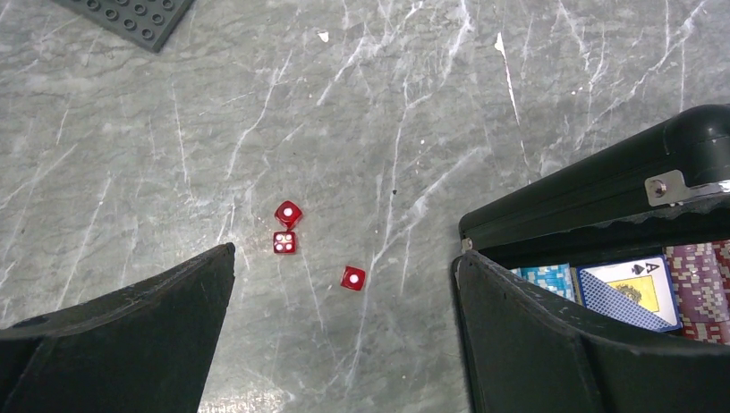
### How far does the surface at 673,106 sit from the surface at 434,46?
Around 27.0 cm, point to point.

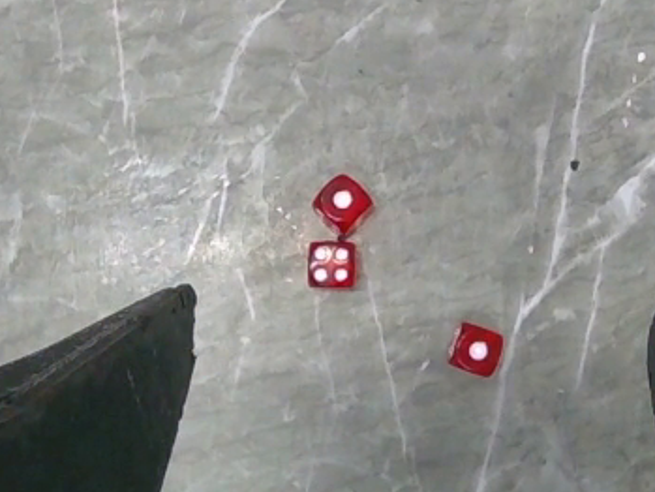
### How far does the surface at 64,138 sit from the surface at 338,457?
Around 16.3 cm, point to point.

